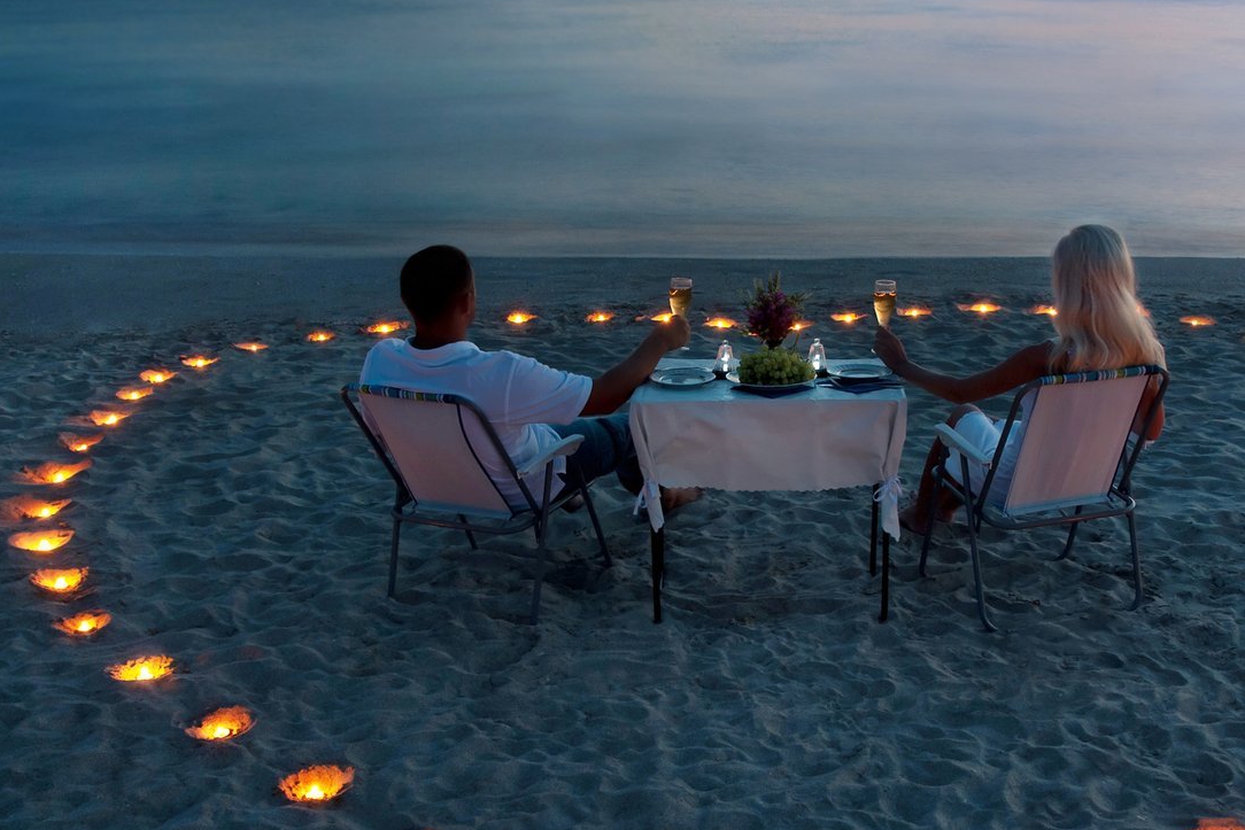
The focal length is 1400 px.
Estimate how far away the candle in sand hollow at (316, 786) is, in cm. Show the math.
Edges: (279, 783), (352, 783)
Real size ≈ 19.6 cm
Size in the image = 352 − 279 = 73 px
Distance = focal length × real size / size in the image = 1400 × 19.6 / 73 = 375.9 cm
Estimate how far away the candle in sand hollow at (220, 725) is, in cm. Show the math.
Edges: (188, 734), (251, 714)
Real size ≈ 18.9 cm
Size in the image = √((251 − 188)² + (734 − 714)²) = 66 px
Distance = focal length × real size / size in the image = 1400 × 18.9 / 66 = 400.9 cm
